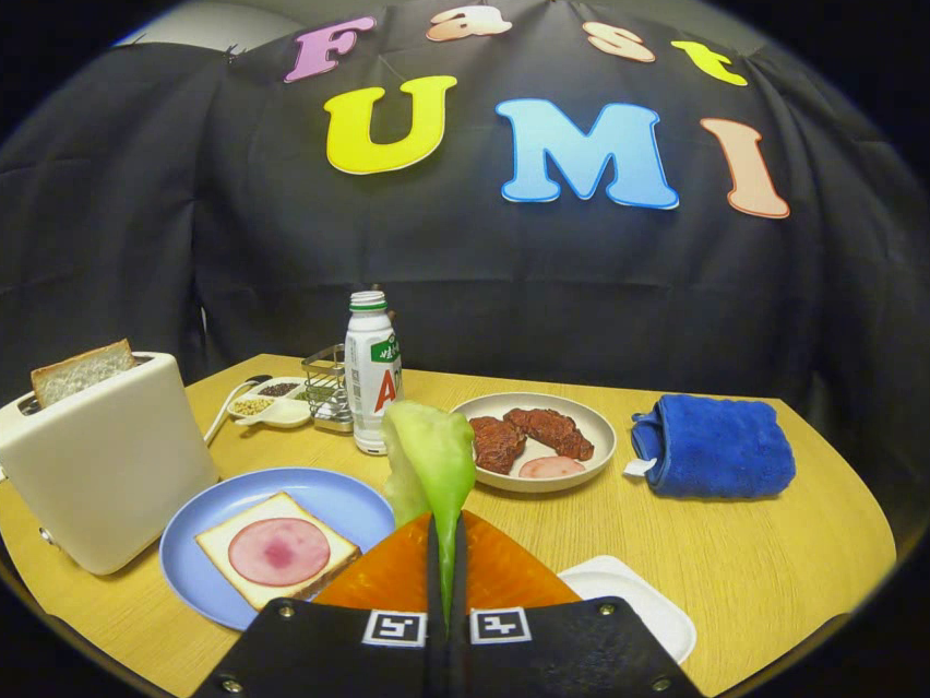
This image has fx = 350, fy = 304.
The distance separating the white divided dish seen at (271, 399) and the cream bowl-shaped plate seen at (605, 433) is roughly 492 mm.
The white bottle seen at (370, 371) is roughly 62 mm across.
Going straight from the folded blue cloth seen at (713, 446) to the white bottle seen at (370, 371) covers 379 mm.
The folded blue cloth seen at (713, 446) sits 276 mm from the camera.
